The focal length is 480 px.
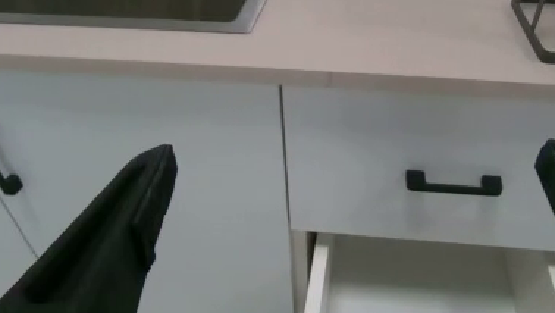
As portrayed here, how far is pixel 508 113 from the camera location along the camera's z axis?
0.442 m

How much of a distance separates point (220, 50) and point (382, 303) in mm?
435

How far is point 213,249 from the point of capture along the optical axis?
2.081 feet

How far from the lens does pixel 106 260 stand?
0.298ft

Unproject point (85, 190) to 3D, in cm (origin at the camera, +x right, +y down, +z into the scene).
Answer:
(-23.1, 4.3, 60.7)

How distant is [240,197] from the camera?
57.0cm

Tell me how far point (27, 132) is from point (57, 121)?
4.8 centimetres

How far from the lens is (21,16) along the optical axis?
557 mm

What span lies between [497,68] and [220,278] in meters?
0.446

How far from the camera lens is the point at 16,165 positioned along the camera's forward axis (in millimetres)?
601

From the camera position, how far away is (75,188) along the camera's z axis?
608 millimetres

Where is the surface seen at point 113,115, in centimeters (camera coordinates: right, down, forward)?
(-17.0, -4.2, 52.6)

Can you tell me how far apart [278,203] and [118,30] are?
0.820ft

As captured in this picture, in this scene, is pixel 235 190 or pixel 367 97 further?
pixel 235 190

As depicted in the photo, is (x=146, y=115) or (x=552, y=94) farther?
(x=146, y=115)

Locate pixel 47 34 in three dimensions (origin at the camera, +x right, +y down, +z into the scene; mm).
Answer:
(-231, -122, 520)

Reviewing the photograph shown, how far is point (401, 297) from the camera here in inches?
27.30

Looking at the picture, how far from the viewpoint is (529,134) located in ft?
1.484

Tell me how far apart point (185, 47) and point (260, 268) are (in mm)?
307

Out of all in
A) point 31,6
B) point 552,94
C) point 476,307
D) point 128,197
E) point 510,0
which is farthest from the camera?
point 31,6

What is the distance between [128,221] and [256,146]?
417 mm

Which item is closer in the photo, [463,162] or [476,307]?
[463,162]

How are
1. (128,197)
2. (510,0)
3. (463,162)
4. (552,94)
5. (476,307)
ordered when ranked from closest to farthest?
(128,197)
(552,94)
(463,162)
(510,0)
(476,307)
